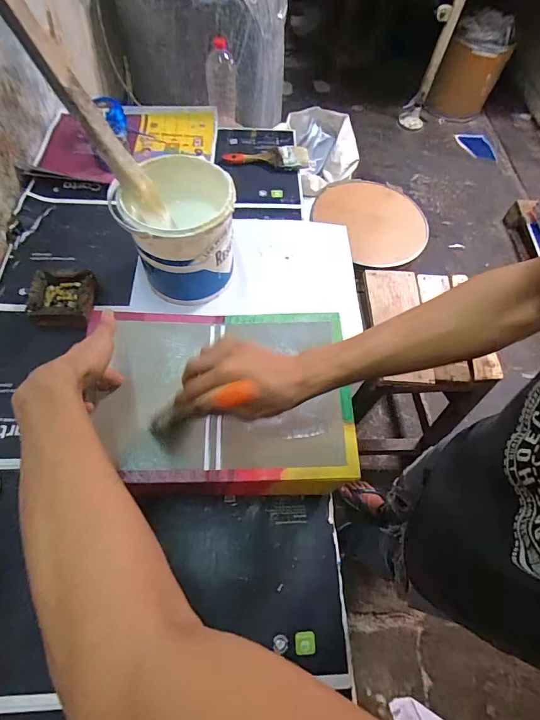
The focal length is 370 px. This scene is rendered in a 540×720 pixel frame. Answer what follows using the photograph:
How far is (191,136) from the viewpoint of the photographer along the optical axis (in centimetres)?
93.7

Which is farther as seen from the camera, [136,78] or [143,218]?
[136,78]

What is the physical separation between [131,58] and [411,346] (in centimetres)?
155.1

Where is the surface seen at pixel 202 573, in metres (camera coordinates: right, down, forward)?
(-0.094, 0.299, 0.518)

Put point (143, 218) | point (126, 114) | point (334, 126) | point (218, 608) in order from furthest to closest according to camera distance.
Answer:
1. point (334, 126)
2. point (126, 114)
3. point (143, 218)
4. point (218, 608)

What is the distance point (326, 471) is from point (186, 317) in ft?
0.964

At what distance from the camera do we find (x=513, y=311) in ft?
1.153

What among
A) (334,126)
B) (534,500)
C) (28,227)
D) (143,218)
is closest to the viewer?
(534,500)

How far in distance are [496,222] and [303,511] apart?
247.0 cm

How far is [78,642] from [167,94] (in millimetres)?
1699

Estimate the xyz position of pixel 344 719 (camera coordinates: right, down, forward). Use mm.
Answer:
(25, 122, 125)

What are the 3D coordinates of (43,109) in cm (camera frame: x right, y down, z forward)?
(-55.1, -60.7, 89.6)

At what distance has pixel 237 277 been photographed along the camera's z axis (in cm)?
81.5

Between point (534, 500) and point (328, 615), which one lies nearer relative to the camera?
point (534, 500)

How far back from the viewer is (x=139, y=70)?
4.369 feet

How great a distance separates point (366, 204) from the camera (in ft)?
4.057

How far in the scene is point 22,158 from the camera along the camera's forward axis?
32.90 inches

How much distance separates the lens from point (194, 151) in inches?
36.44

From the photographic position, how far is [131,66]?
133.8 cm

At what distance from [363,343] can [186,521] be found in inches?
14.89

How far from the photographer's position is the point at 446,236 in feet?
7.002

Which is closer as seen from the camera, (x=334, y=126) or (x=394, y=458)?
(x=394, y=458)

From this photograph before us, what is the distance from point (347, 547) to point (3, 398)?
1.037 metres
